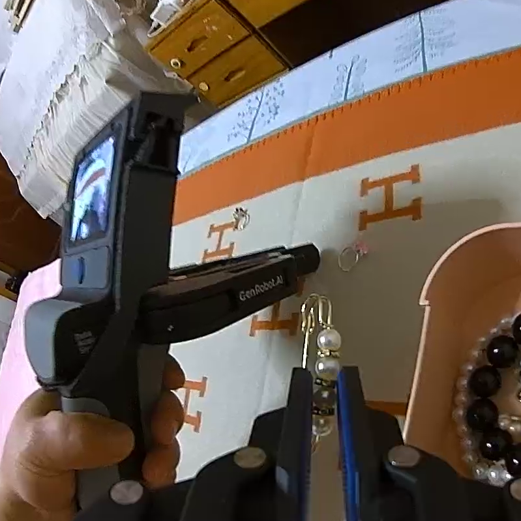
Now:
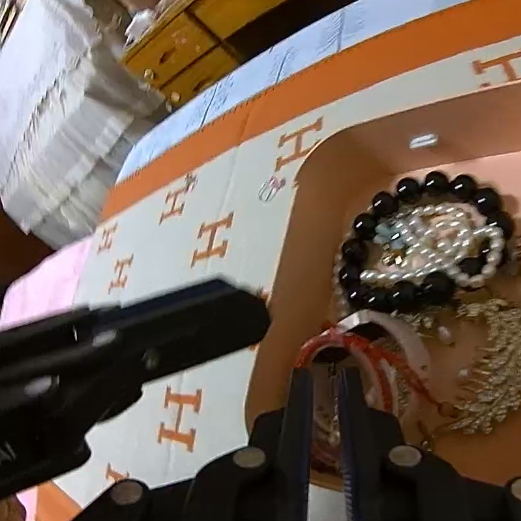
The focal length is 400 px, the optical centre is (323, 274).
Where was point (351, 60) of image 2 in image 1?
[446, 89]
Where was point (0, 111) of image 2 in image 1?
[18, 96]
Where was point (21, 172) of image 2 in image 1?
[39, 159]
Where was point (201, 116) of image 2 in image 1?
[247, 129]
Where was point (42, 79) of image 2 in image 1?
[61, 65]
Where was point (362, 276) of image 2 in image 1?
[502, 424]
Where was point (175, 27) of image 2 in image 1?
[205, 13]
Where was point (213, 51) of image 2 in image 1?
[246, 41]
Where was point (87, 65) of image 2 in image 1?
[109, 51]
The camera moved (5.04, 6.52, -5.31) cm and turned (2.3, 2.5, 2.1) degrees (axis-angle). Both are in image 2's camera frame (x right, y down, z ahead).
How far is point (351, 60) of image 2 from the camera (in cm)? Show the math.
In image 1: (446, 89)
Lens distortion: too large to triangulate
Depth ~ 33.1 cm
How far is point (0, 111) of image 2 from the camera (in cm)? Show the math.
In image 1: (18, 96)
Lens distortion: too large to triangulate
Depth ~ 138.1 cm
